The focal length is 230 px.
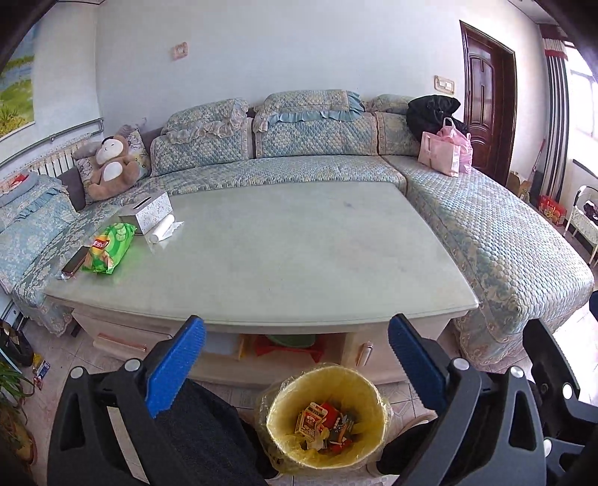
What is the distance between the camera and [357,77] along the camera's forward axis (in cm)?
153.1

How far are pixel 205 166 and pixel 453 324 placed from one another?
1.85 m

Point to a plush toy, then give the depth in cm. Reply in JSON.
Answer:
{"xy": [112, 168], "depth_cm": 134.1}

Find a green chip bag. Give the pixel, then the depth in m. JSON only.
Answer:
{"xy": [108, 249], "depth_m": 0.523}

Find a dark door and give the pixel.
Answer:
(486,94)

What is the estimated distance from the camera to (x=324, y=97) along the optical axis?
149.6 cm

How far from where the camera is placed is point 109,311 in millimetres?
422

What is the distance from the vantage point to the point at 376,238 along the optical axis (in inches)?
22.75

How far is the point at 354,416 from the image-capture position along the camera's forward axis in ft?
1.62

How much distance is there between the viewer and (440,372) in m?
0.07

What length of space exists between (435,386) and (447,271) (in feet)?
1.62

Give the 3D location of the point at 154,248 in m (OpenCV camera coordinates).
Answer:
(-0.438, -0.009, 0.613)

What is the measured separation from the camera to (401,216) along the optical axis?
2.190 ft

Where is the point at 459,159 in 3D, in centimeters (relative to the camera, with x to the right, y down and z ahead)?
(110.2, -62.4, 116.7)

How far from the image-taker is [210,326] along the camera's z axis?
1.332ft

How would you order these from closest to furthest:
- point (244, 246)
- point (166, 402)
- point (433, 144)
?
1. point (166, 402)
2. point (244, 246)
3. point (433, 144)

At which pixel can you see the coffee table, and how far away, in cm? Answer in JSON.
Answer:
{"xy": [262, 262], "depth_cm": 52.9}

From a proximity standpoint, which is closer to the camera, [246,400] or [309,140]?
[246,400]

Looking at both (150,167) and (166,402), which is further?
(150,167)

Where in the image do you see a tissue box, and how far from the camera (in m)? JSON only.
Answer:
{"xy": [148, 213], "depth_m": 0.696}

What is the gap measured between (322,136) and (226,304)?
4.860 ft

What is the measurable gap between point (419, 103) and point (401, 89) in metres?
0.47

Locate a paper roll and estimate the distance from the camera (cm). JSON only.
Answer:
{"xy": [161, 230], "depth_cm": 65.1}
